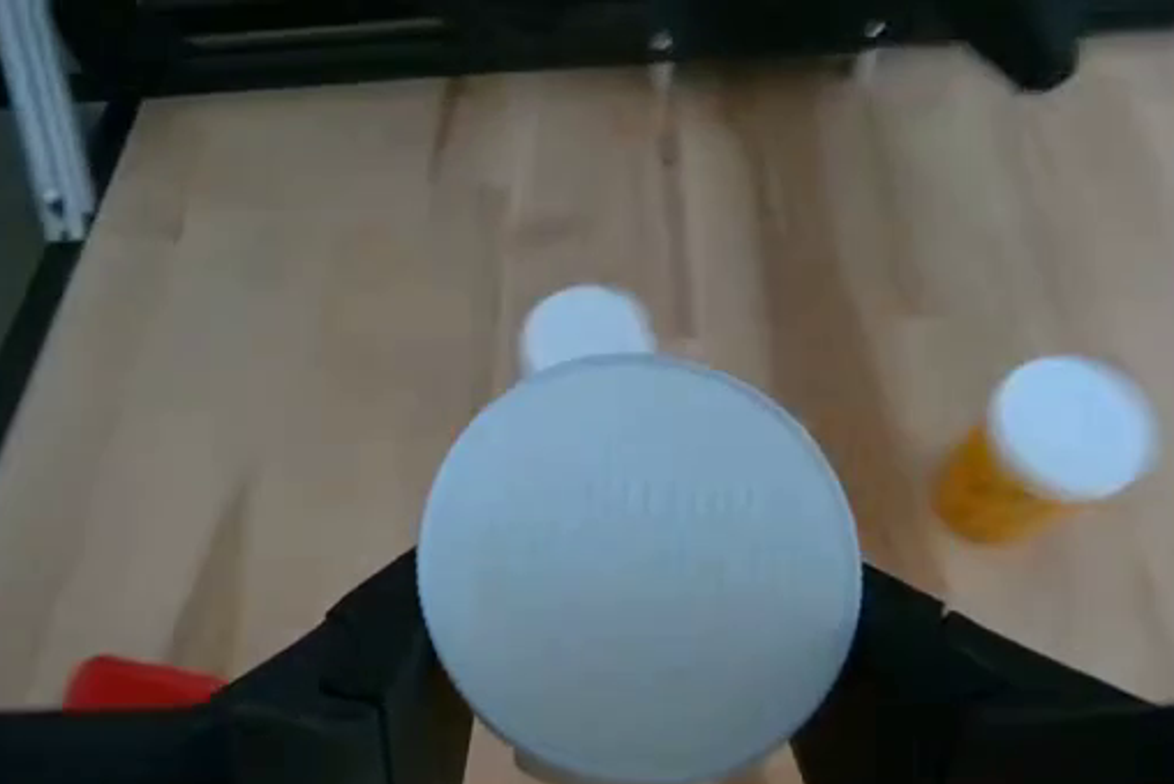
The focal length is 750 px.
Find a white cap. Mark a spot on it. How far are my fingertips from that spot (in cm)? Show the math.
Where the fingertips would meet: pixel (629, 545), depth ≈ 10.9 cm
White cap: pixel (1075, 435), depth ≈ 22.6 cm
Forward = object depth − fingertip depth = 22.6 − 10.9 = 11.7 cm
Right of the fingertips ≈ 14.7 cm
Down from the fingertips ≈ -1.3 cm
Distance = √(forward² + right² + down²) = √(11.7² + 14.7² + (-1.3)²) = 18.8 cm
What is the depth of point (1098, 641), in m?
0.259
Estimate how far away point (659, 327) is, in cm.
33.4
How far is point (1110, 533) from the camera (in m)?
0.275
